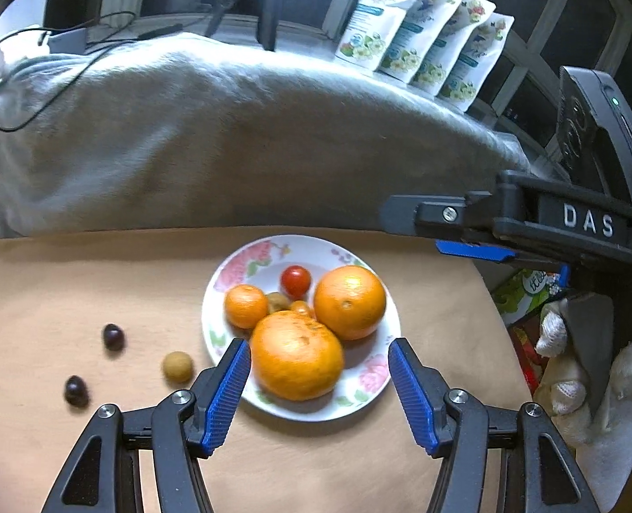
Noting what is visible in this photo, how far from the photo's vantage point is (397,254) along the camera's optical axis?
344mm

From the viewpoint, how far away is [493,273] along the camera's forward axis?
592 mm

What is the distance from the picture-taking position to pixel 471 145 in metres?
0.257

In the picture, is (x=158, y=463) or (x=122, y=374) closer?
(x=158, y=463)

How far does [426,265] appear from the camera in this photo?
352 mm

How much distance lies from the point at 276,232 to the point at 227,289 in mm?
94

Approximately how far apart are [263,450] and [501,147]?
1.374 feet

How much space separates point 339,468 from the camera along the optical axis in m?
0.175

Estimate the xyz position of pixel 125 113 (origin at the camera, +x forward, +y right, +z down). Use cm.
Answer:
(15.5, -15.0, -11.5)

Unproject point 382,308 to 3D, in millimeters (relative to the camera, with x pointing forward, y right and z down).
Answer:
(213, 54, 41)

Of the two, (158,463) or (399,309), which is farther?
(399,309)

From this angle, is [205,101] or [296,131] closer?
[205,101]

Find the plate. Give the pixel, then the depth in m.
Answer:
(349, 393), 0.204 m

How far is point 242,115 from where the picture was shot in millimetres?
185

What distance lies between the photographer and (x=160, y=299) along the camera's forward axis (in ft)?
0.740

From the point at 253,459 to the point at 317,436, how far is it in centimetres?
5.7

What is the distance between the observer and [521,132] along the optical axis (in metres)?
1.070

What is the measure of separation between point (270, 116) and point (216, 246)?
14.5 cm
